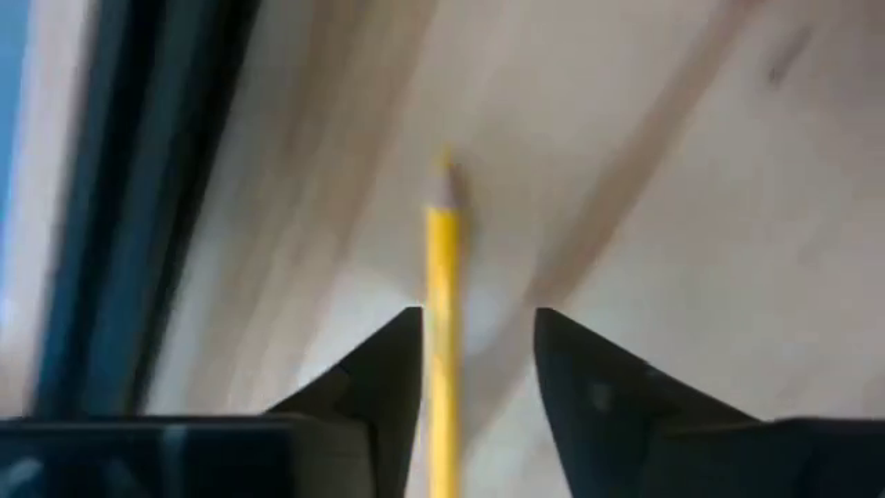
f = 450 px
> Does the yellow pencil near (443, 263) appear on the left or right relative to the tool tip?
Confirmed: left.
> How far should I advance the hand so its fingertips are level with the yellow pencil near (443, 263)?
Approx. 0.009 m.
